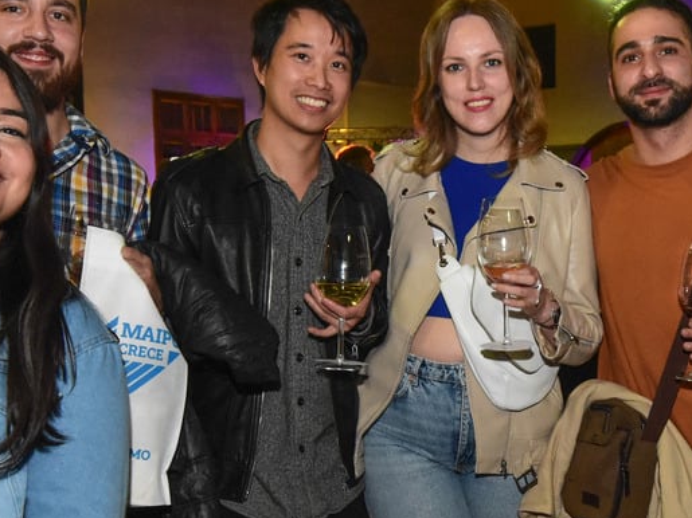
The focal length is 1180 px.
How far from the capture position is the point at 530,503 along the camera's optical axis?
102 inches

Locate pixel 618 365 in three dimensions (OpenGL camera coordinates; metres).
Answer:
(0.65, -0.25, -2.75)

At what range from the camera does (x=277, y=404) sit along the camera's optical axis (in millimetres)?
2611

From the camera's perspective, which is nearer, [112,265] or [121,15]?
[112,265]

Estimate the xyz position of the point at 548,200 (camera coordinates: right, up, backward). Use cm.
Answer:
(48, 14, -275)

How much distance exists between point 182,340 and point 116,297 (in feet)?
0.51

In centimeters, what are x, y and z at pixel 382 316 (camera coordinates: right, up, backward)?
(8, -13, -271)

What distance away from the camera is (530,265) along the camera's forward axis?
7.69 feet

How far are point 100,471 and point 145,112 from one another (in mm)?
12965

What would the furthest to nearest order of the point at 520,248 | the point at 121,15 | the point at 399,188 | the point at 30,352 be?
the point at 121,15 → the point at 399,188 → the point at 520,248 → the point at 30,352

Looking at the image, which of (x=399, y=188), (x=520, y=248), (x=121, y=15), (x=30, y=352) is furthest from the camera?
(x=121, y=15)

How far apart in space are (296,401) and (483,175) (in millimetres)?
698

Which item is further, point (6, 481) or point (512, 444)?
point (512, 444)

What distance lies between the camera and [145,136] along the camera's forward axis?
47.5 feet

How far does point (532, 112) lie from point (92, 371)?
4.55 ft

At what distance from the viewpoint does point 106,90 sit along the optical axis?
14.1m

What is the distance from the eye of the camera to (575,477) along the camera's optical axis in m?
2.51

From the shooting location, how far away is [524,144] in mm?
2803

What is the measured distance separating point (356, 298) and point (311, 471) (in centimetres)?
46

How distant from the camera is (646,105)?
8.93 ft

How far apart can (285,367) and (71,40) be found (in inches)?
33.2

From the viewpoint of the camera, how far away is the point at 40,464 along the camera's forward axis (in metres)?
1.83
